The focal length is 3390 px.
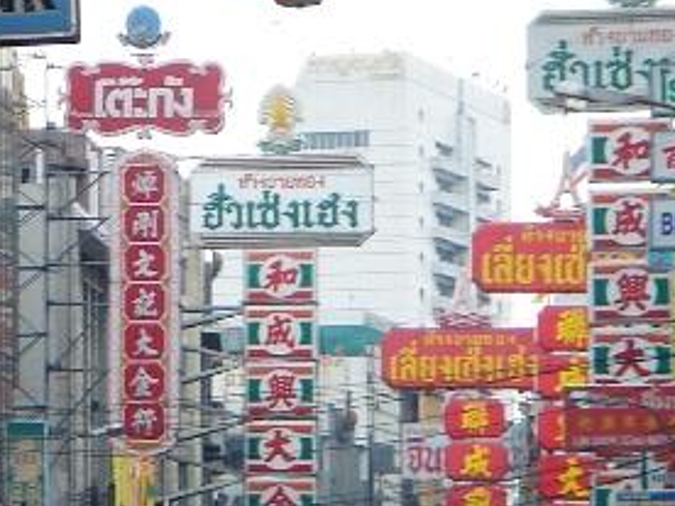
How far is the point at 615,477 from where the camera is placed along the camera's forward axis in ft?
253

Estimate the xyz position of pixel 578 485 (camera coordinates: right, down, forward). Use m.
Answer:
(5.31, 5.12, 74.97)

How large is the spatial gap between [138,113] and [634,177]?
78.2 feet

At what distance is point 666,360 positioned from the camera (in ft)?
199

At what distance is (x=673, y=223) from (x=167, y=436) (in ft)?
107

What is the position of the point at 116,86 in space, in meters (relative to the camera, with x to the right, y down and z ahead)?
(-5.16, -3.88, 78.89)

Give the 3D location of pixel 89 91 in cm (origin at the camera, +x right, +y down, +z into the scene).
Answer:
(-577, -376, 7868)

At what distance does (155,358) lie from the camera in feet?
246

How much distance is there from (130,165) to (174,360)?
18.3 ft

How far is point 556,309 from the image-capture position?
8001cm

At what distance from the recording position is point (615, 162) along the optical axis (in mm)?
57177

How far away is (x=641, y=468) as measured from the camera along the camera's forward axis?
75.2 metres

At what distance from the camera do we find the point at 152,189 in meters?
75.6

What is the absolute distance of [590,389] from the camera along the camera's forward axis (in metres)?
60.7

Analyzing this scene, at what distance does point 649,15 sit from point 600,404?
1574cm

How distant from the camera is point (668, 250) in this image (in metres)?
45.1

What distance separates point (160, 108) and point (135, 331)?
20.3 ft
